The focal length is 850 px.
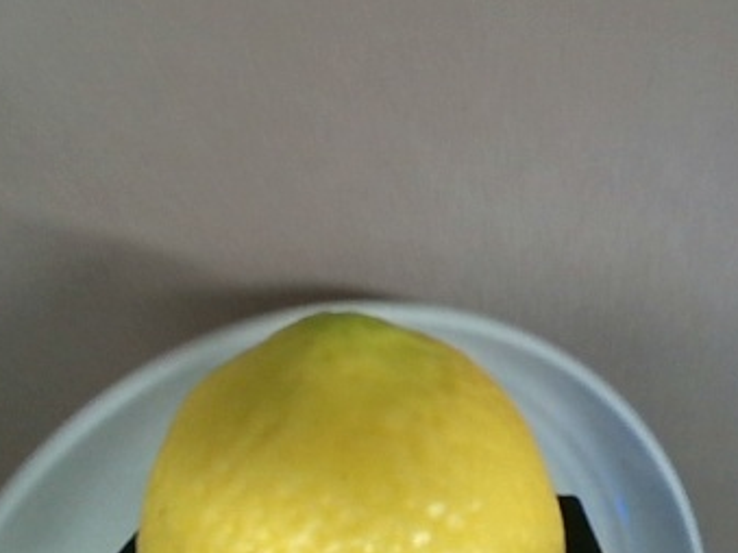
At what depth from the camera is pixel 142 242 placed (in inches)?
7.95

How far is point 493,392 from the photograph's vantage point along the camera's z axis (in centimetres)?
12.9

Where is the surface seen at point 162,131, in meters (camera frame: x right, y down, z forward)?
(-0.048, -0.034, 0.200)

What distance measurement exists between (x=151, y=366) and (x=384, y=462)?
109 millimetres

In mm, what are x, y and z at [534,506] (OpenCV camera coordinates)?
(23, 32, 118)

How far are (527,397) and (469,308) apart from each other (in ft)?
0.09

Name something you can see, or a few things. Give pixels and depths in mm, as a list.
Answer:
- lemon [349,543]: 105 mm
- plate [634,456]: 211 mm

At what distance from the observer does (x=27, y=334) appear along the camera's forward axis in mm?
199

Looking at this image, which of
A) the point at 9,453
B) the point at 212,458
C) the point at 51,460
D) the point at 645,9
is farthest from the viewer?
the point at 645,9

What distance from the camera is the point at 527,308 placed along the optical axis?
224mm

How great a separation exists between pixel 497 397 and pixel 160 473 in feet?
0.17

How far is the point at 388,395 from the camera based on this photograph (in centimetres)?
11.8

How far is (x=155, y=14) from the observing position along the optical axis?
7.74 inches

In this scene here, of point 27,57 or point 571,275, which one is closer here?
point 27,57

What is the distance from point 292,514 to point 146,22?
0.436 ft

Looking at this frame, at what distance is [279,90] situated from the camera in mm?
205

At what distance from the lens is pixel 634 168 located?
22.7cm

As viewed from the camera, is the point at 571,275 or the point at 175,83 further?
the point at 571,275
